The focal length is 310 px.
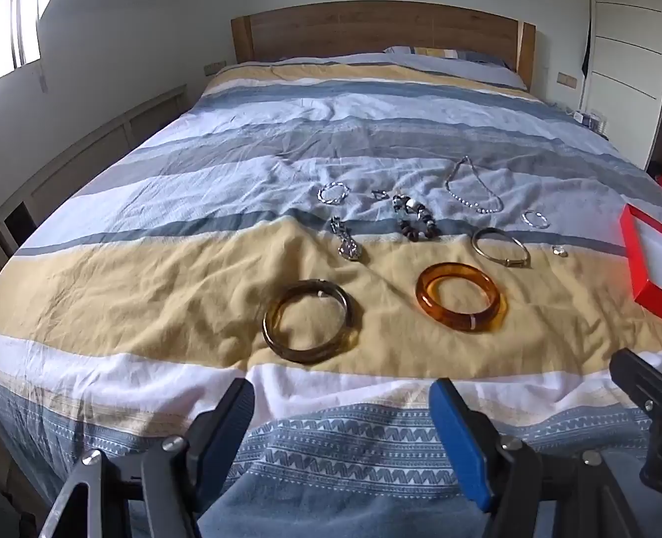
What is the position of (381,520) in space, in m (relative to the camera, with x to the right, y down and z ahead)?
(0.024, 0.121, 0.109)

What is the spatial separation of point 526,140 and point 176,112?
2.089 meters

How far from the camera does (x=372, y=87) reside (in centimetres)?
102.2

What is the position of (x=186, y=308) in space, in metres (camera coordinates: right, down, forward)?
(-0.132, 0.033, 0.253)

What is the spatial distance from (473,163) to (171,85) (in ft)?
6.710

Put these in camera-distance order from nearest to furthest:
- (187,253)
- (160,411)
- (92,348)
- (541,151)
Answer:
(160,411), (92,348), (187,253), (541,151)

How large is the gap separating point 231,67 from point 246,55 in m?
0.336

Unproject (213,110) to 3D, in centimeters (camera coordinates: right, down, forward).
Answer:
(-43.7, -59.8, 96.8)

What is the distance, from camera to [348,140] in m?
0.537

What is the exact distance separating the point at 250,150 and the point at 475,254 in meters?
0.445

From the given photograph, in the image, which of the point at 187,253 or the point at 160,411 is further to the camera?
the point at 187,253

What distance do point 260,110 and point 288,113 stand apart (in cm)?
13.6

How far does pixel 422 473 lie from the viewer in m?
0.126

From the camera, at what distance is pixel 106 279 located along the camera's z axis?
1.011ft

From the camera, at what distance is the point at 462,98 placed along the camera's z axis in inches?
35.34

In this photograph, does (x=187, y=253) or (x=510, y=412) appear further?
(x=187, y=253)

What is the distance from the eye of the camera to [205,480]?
2.25 inches

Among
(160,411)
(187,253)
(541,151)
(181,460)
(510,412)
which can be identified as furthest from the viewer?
(541,151)

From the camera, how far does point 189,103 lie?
6.004 feet

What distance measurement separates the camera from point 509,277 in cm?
26.4

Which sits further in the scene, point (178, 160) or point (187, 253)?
point (178, 160)

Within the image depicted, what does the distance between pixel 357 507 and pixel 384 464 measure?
28 millimetres

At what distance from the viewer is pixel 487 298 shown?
9.51 inches
